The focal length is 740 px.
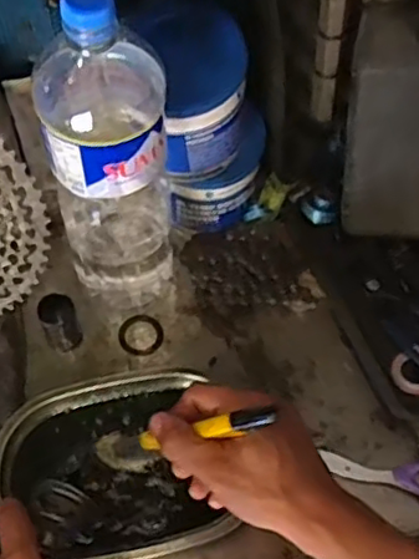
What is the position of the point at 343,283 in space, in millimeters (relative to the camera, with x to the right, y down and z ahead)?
(116, 4, 653)

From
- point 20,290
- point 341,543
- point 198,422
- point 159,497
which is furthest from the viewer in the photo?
point 20,290

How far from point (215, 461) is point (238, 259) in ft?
0.890

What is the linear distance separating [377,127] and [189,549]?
14.63 inches

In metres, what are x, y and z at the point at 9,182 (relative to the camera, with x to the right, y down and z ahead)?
(-0.163, -0.078, 0.610)

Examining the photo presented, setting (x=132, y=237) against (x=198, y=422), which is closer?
(x=198, y=422)

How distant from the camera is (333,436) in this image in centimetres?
63.1

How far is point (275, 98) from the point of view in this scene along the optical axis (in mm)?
658

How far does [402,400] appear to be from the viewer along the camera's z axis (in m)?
0.595

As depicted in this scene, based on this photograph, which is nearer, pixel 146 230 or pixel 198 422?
pixel 198 422

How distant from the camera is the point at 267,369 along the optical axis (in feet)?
2.171

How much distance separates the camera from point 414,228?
2.093 feet

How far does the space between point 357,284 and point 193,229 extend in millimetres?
173

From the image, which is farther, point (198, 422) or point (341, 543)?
point (198, 422)

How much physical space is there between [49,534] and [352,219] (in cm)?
36.0

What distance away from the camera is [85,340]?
26.99 inches

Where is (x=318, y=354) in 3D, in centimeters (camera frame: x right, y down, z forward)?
(9.9, 6.8, 67.2)

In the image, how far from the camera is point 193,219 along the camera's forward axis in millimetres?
719

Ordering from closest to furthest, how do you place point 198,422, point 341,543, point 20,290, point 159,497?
point 341,543 < point 198,422 < point 159,497 < point 20,290

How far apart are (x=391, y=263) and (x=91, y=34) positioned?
0.344 meters

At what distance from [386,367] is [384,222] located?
12.3 cm

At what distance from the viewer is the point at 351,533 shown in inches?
17.38

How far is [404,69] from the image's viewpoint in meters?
0.603
